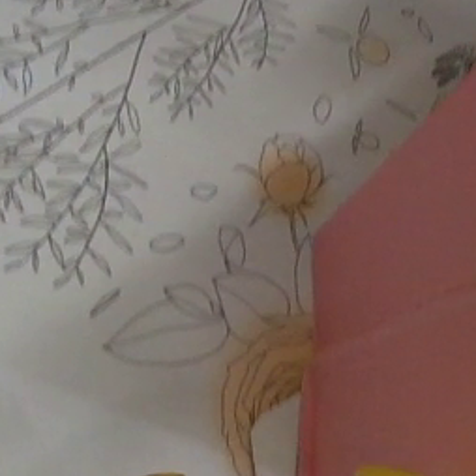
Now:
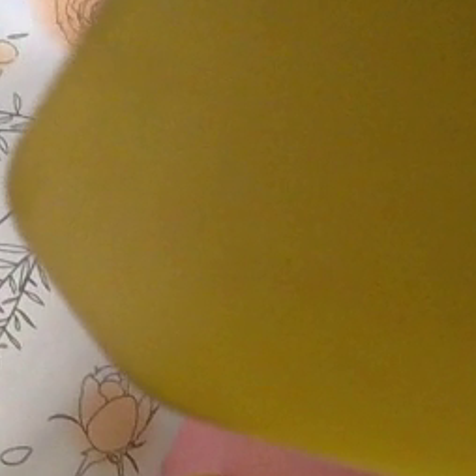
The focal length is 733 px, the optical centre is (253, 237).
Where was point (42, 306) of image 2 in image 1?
[232, 75]
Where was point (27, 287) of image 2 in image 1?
[220, 57]
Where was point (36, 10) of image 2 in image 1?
out of view
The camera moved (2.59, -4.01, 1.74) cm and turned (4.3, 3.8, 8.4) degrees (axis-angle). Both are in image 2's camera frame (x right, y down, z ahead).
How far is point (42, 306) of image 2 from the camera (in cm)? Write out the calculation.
Same point in image 1: (232, 75)
Lens distortion: small
Without the rotation = (232, 75) rotated by (-4.3, -3.8, -8.4) degrees = (165, 139)
Parallax in y = 139 − 306 = -167 px
Pixels from centre = 139 − 237 = -98 px
Depth = (focal length × move down − pixels from centre × move ahead) ÷ parallax = (733 × (-4.01) − (-98) × 1.74) ÷ (-167) = (-2939.33 − (-170.52)) ÷ (-167) = -2768.81 ÷ (-167) = 16.6 cm
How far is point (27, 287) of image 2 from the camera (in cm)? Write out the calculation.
Same point in image 1: (220, 57)
Lens distortion: small
Without the rotation = (220, 57) rotated by (-4.3, -3.8, -8.4) degrees = (150, 123)
Parallax in y = 123 − 287 = -164 px
Pixels from centre = 123 − 237 = -114 px
Depth = (focal length × move down − pixels from centre × move ahead) ÷ parallax = (733 × (-4.01) − (-114) × 1.74) ÷ (-164) = (-2939.33 − (-198.36)) ÷ (-164) = -2740.97 ÷ (-164) = 16.7 cm
